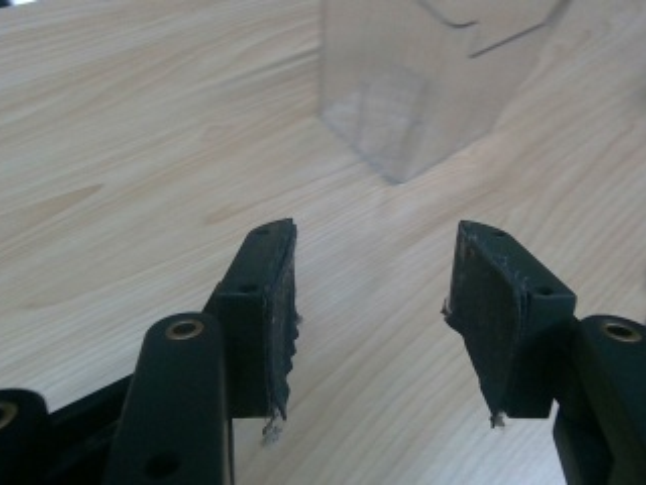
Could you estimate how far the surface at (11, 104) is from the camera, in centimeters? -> 27.4 cm
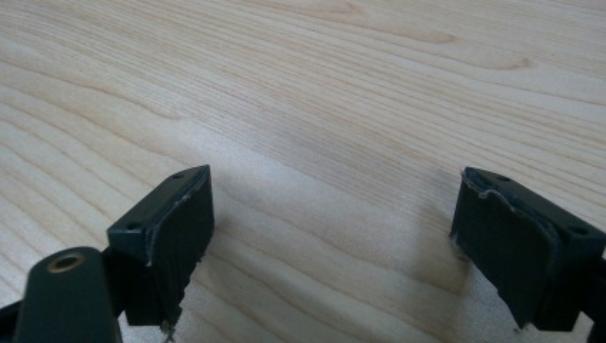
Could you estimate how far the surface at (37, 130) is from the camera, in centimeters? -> 12.2 cm
